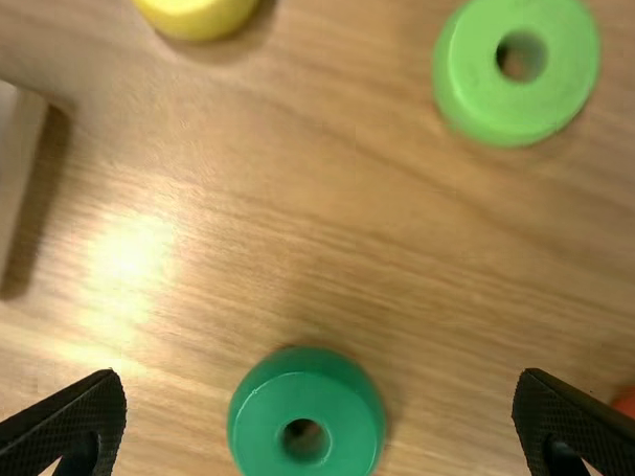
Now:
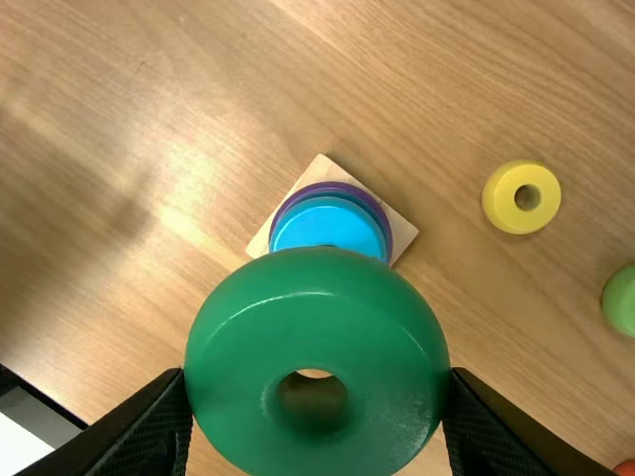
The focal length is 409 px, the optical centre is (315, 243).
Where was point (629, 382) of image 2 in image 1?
[560, 241]
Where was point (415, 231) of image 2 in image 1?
[15, 92]
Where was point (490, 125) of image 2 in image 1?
out of view
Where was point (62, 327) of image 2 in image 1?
out of view
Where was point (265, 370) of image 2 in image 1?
moved
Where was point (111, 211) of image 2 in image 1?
out of view
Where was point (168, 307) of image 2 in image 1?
out of view
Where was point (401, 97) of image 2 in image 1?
out of view
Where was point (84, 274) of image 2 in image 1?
out of view
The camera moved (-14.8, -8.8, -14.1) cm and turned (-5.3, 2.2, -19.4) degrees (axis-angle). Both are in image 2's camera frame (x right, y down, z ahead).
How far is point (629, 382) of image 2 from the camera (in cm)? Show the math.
Match in image 1: (560, 241)
Lens distortion: small
Without the rotation = (560, 241) rotated by (5.3, -2.2, 19.4) degrees = (532, 281)
Shift in y = 281 - 382 = -101 px
Pixels from centre = 281 - 243 = 38 px
Depth = (focal length × move down - pixels from centre × move ahead) / shift = (409 × (-8.8) - 38 × (-14.1)) / (-101) = (-3599.2 - (-535.8)) / (-101) = -3063.4 / (-101) = 30.3 cm
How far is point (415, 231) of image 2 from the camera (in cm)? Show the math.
Match in image 1: (15, 92)
Lens distortion: small
Without the rotation = (15, 92) rotated by (5.3, -2.2, 19.4) degrees = (54, -60)
Shift in x = 54 - 415 = -361 px
Pixels from centre = 54 - 315 = -261 px
Depth = (focal length × move right - pixels from centre × move ahead) / shift = (409 × (-14.8) - (-261) × (-14.1)) / (-361) = (-6053.2 - 3680.1) / (-361) = -9733.3 / (-361) = 27.0 cm
